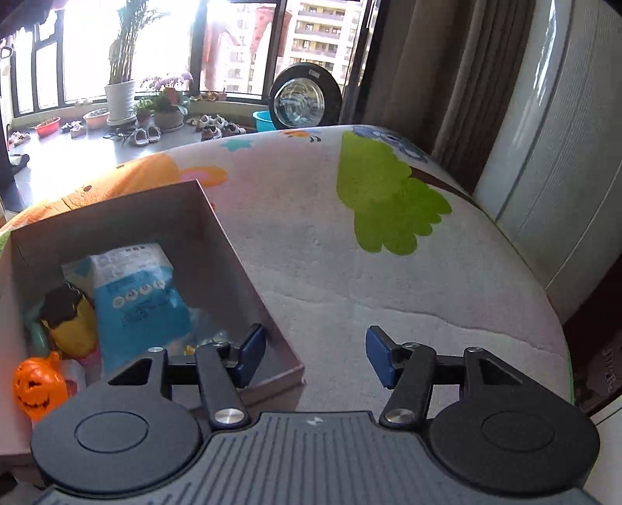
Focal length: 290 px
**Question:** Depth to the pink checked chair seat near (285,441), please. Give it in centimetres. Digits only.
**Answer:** Not in the image.

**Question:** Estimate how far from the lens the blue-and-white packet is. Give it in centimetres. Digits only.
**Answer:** 17.3

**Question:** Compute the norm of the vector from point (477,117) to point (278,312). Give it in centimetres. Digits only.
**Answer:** 54.4

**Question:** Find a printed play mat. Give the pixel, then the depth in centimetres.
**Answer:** (350,249), 28.2 centimeters

